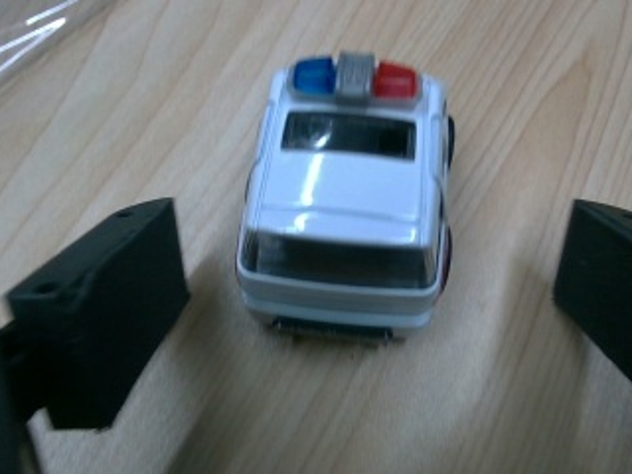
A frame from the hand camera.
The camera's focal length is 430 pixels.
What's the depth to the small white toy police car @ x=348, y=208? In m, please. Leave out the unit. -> 0.081
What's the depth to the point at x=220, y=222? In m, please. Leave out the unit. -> 0.108
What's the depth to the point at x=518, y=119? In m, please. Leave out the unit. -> 0.119
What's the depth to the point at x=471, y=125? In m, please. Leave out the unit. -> 0.119
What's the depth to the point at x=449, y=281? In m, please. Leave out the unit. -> 0.101
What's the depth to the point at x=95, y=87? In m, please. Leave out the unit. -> 0.127
